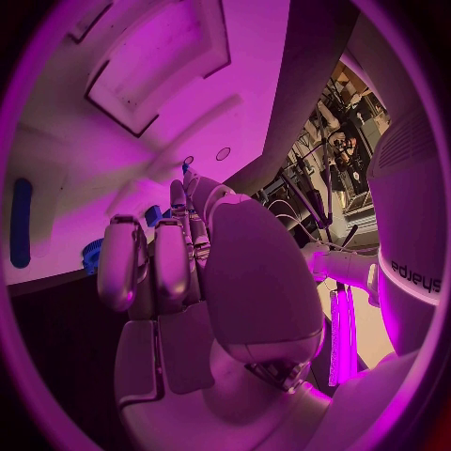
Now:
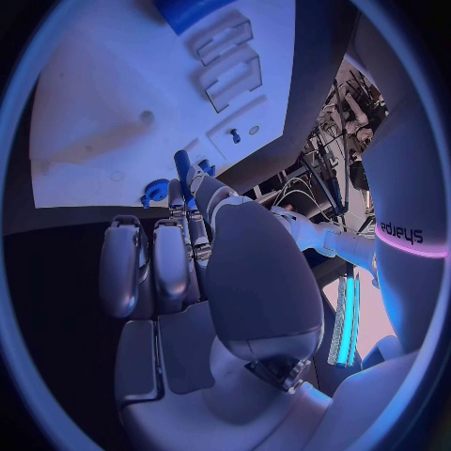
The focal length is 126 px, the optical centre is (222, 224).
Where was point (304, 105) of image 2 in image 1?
[291, 114]
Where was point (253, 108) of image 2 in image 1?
[219, 119]
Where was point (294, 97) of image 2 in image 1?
[281, 101]
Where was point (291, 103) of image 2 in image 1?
[276, 111]
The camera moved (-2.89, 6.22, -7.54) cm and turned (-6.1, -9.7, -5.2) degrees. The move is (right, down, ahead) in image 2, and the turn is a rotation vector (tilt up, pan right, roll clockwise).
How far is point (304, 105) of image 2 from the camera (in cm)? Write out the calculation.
In image 1: (291, 114)
Lens distortion: too large to triangulate
Depth ~ 20.3 cm
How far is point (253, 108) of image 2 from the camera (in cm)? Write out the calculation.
In image 1: (219, 119)
Lens distortion: too large to triangulate
Depth ~ 17.0 cm
